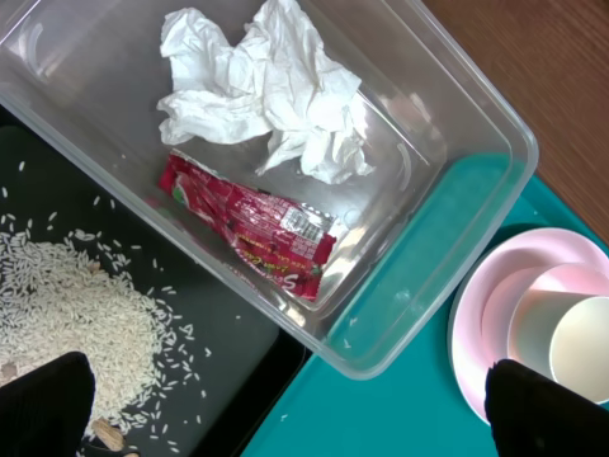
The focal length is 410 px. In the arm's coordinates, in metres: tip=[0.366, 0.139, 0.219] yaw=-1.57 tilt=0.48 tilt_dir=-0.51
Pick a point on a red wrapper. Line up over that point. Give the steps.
Red wrapper: pixel (272, 229)
Where the gripper would land: (231, 282)
Gap right in the image ~ 0.037 m
Gap up in the image ~ 0.025 m
Image right, in the arm's axes = (cos(yaw), sin(yaw)) = (cos(-1.57), sin(-1.57)) = (0.001, -1.000)
Image up, in the arm's axes = (-sin(yaw), cos(yaw)) = (1.000, 0.001)
Move = gap right * image right + gap up * image up = 0.037 * (0.001, -1.000) + 0.025 * (1.000, 0.001) = (0.025, -0.037) m
Target = tip + move = (0.366, 0.139) + (0.025, -0.037) = (0.391, 0.102) m
Length of the move = sqrt(0.025**2 + (-0.037)**2) = 0.045 m
Lined up to begin with (within 0.02 m)? 0.045 >= 0.02, so no
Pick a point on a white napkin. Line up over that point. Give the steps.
White napkin: pixel (263, 86)
Where the gripper would land: (231, 282)
Gap right in the image ~ 0.023 m
Gap up in the image ~ 0.117 m
Image right, in the arm's axes = (cos(yaw), sin(yaw)) = (cos(-1.57), sin(-1.57)) = (0.001, -1.000)
Image up, in the arm's axes = (-sin(yaw), cos(yaw)) = (1.000, 0.001)
Move = gap right * image right + gap up * image up = 0.023 * (0.001, -1.000) + 0.117 * (1.000, 0.001) = (0.117, -0.023) m
Target = tip + move = (0.366, 0.139) + (0.117, -0.023) = (0.483, 0.116) m
Length of the move = sqrt(0.117**2 + (-0.023)**2) = 0.119 m
Lined up to begin with (within 0.02 m)? 0.119 >= 0.02, so no
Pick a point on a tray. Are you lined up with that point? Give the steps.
Tray: pixel (401, 414)
Where the gripper would land: (231, 282)
Gap right in the image ~ 0.157 m
Gap up in the image ~ -0.136 m
Image right, in the arm's axes = (cos(yaw), sin(yaw)) = (cos(-1.57), sin(-1.57)) = (0.001, -1.000)
Image up, in the arm's axes = (-sin(yaw), cos(yaw)) = (1.000, 0.001)
Move = gap right * image right + gap up * image up = 0.157 * (0.001, -1.000) + (-0.136) * (1.000, 0.001) = (-0.136, -0.157) m
Target = tip + move = (0.366, 0.139) + (-0.136, -0.157) = (0.230, -0.018) m
Length of the move = sqrt((-0.136)**2 + (-0.157)**2) = 0.208 m
Lined up (within 0.02 m)? 0.208 >= 0.02, so no
